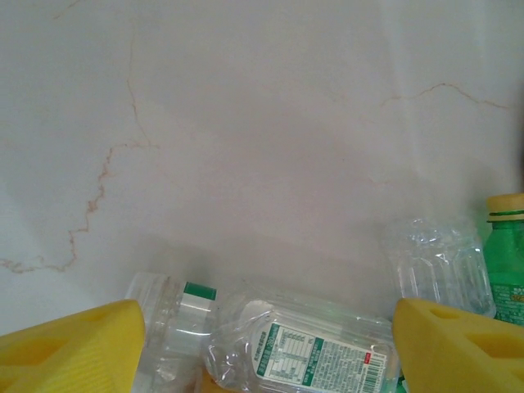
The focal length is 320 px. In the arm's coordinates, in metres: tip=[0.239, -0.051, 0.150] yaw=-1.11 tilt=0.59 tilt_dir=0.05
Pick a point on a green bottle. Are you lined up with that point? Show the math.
Green bottle: at (504, 245)
Spot straight below the gripper: (218, 264)
Gap right in the image ≈ 0.210 m
Gap up in the image ≈ 0.009 m
Image right, in the arm's axes = (cos(yaw), sin(yaw)) = (cos(-1.11), sin(-1.11)) = (0.445, -0.896)
Image up, in the arm's axes = (-sin(yaw), cos(yaw)) = (0.896, 0.445)
Move = gap right × image right + gap up × image up = 0.210 × (0.445, -0.896) + 0.009 × (0.896, 0.445) = (0.102, -0.184) m
New position = tip + move = (0.239, -0.051) + (0.102, -0.184) = (0.341, -0.235) m
Length of the move = √(0.102² + (-0.184)²) = 0.210 m
Lined up (within 0.02 m)? 0.210 ≥ 0.02, so no
